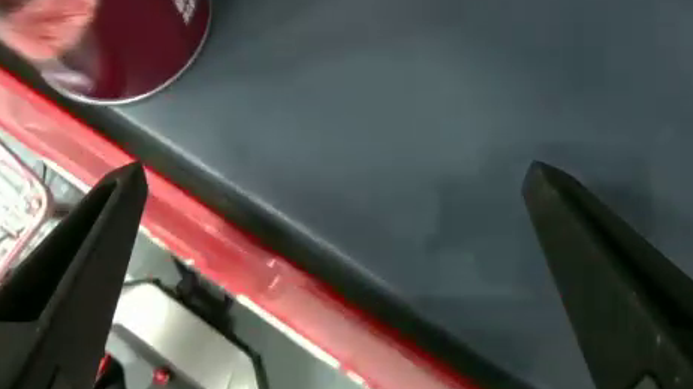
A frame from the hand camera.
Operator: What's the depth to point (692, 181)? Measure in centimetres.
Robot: Approximately 16.4 centimeters.
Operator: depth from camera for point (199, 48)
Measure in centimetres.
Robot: Approximately 16.9 centimeters.
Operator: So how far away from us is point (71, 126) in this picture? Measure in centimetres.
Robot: Approximately 16.4 centimeters.
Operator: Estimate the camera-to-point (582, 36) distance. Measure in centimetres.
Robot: Approximately 17.6 centimeters.
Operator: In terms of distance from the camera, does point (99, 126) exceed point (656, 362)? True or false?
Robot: True.
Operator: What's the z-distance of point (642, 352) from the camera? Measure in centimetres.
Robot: Approximately 8.8 centimeters.
